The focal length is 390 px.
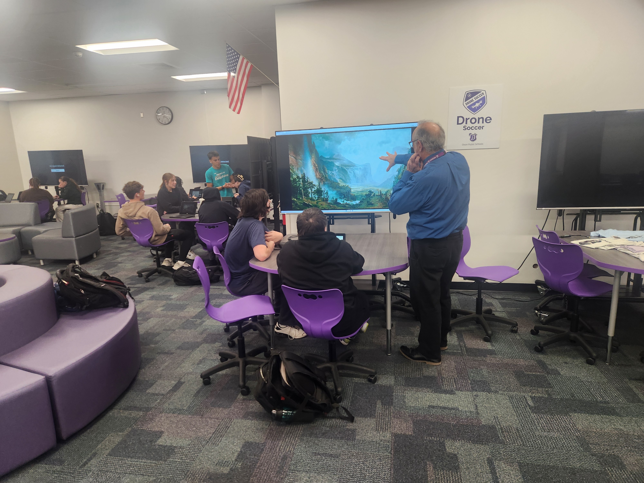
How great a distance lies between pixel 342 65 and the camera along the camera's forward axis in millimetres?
4070

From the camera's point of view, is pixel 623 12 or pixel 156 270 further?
pixel 156 270

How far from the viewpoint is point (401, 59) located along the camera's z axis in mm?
3973

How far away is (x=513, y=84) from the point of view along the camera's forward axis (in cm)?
386

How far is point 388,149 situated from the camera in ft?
12.3

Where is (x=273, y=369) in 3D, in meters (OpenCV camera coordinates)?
(-0.28, 0.74, 2.26)

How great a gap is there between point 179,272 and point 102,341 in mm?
2506

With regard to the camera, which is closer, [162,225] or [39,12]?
[39,12]

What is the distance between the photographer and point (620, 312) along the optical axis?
3580 mm

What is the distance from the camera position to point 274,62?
20.6ft

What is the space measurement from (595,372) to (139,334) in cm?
338

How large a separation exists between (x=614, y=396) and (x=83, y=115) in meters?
10.5

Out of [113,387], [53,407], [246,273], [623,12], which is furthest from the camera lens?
[623,12]

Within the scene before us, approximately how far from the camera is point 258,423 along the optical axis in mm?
2270

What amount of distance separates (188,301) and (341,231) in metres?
1.90

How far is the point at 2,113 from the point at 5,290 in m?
9.42

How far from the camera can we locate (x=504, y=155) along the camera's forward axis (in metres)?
3.99

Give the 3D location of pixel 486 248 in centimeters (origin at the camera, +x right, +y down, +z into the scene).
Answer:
(180, 8, 424)

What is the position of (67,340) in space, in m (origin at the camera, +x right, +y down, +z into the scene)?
(-1.56, 0.61, 2.39)

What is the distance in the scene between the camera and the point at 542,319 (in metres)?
3.37

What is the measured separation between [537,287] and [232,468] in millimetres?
3608

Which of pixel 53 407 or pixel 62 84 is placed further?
pixel 62 84

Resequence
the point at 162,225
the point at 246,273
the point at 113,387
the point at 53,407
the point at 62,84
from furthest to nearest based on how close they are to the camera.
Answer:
1. the point at 62,84
2. the point at 162,225
3. the point at 246,273
4. the point at 113,387
5. the point at 53,407
